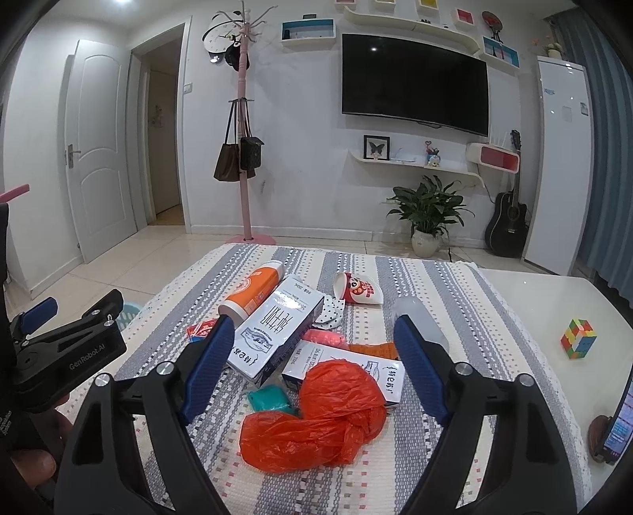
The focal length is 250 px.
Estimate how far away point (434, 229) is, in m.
1.421
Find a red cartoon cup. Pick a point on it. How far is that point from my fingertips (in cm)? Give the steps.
Where the fingertips would meet: at (319, 325), depth ≈ 12.9 cm
Red cartoon cup: at (358, 288), depth ≈ 39.7 cm
Ahead = object depth - fingertip depth = 39.7 - 12.9 = 26.8 cm
Right of the fingertips ≈ 6.7 cm
Down from the fingertips ≈ 1.5 cm
Distance = sqrt(ahead^2 + right^2 + down^2) = sqrt(26.8^2 + 6.7^2 + 1.5^2) = 27.7 cm
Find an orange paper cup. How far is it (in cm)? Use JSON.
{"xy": [253, 293], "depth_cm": 34.1}
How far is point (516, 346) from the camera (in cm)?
28.6
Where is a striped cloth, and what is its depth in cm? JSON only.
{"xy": [454, 300], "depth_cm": 41.3}
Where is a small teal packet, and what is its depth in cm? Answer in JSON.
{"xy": [269, 398], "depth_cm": 21.7}
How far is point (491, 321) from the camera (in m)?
0.351
